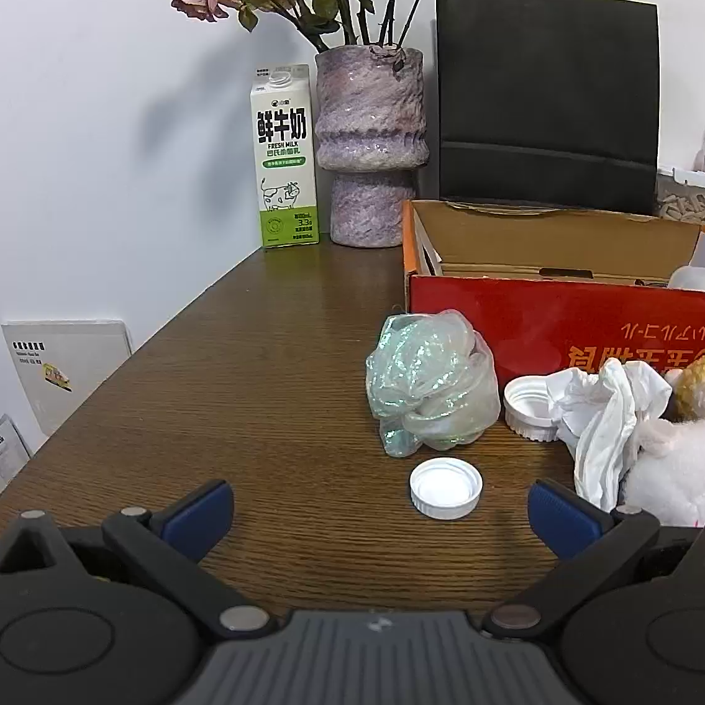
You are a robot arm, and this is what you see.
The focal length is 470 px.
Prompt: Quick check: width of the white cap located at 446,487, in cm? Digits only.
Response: 3.1

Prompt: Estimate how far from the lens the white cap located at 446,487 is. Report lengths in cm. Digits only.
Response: 18.8

